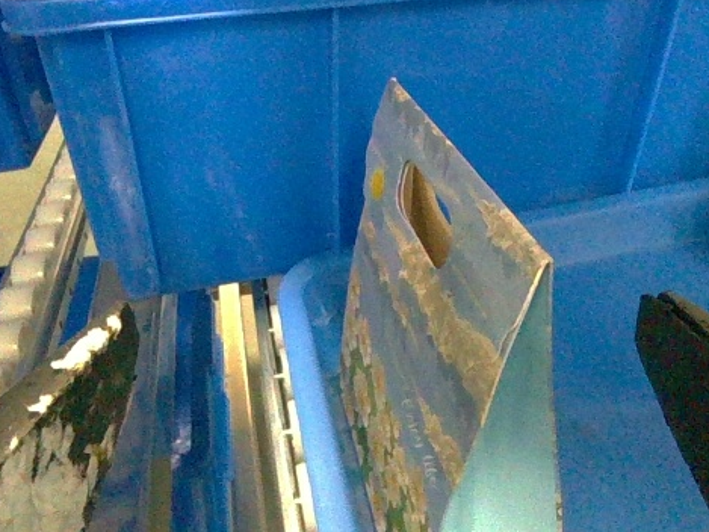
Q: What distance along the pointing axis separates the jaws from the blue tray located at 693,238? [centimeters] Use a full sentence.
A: The approach depth from the fingertips to the blue tray located at 693,238 is about 24.3 cm.
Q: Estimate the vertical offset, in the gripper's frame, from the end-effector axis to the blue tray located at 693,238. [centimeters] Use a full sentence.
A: For the arm to point straight at the blue tray located at 693,238, its up/down shift in the gripper's frame is 16.2 cm down.
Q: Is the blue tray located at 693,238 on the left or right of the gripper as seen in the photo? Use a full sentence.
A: In this image, the blue tray located at 693,238 sits on the gripper's right.
